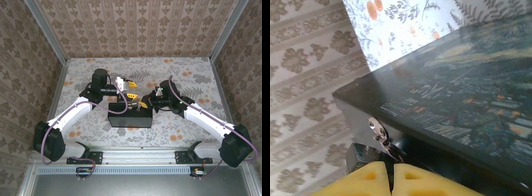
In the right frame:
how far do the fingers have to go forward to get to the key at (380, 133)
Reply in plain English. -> The key at (380, 133): 4.1 cm.
